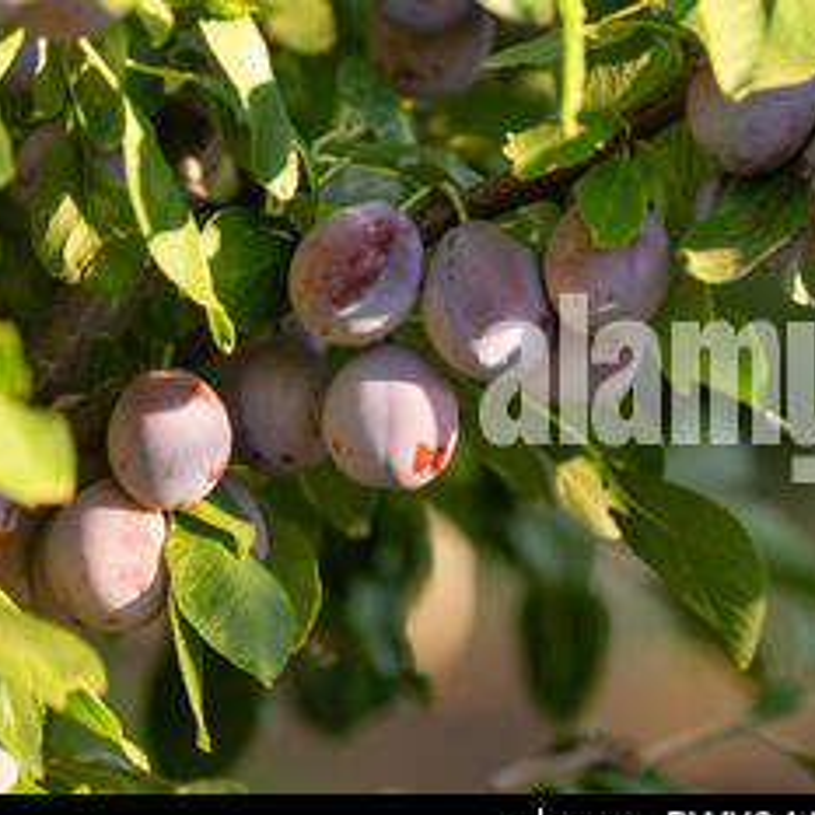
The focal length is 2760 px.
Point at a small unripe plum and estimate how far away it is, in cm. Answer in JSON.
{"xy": [484, 299], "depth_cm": 78.1}
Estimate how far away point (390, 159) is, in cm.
88.4
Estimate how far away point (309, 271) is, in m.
0.783
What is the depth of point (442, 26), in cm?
92.2
